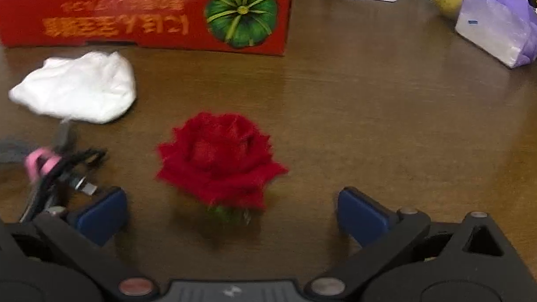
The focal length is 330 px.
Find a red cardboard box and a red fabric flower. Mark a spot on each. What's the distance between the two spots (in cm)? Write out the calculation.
Red cardboard box: pixel (238, 10), depth ≈ 25.1 cm
Red fabric flower: pixel (219, 158), depth ≈ 13.9 cm
Difference in the image plane ≈ 10.2 cm
Depth difference = 25.1 − 13.9 = 11.2 cm
Straight-line distance = √(difference in the image plane² + depth difference²) = √(10.2² + 11.2²) = 15.1 cm
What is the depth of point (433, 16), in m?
0.385
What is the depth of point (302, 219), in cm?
15.0
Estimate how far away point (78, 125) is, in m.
0.202
